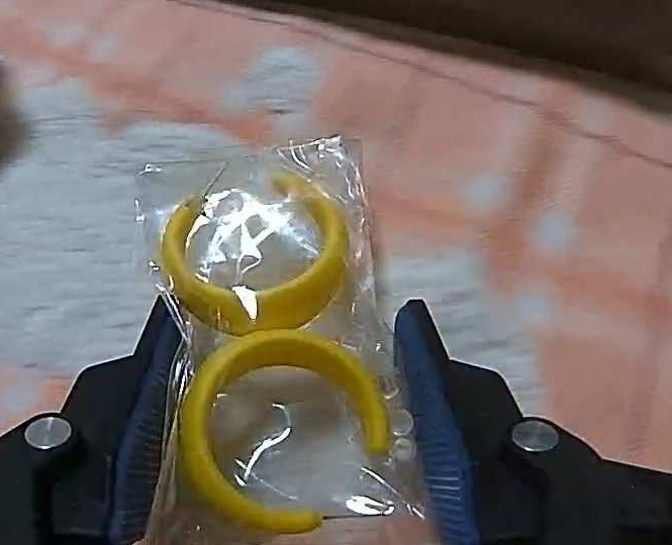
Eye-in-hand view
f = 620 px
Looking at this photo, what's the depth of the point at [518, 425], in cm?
8 cm

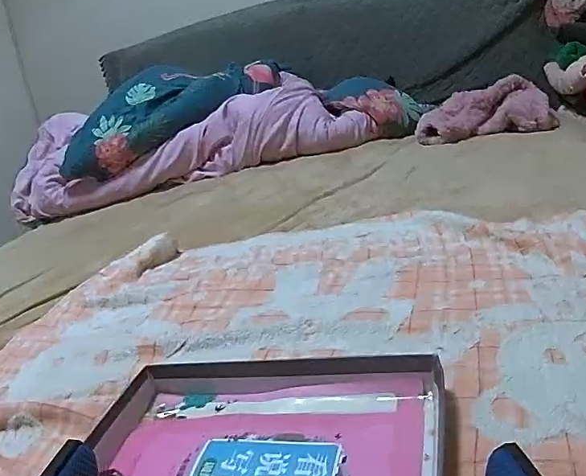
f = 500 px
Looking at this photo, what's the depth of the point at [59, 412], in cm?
48 cm

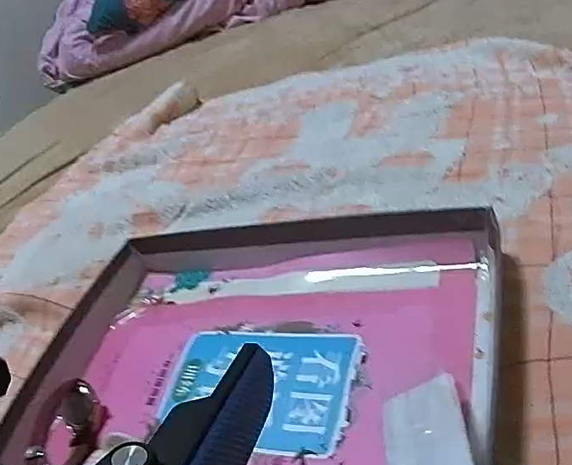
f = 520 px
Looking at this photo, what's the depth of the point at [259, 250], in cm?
39 cm

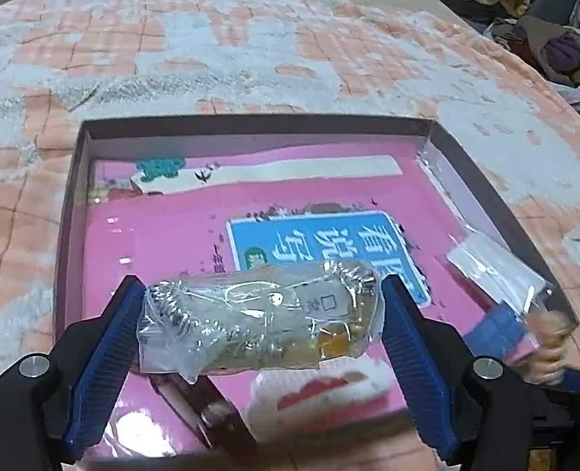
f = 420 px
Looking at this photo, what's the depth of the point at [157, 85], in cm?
37 cm

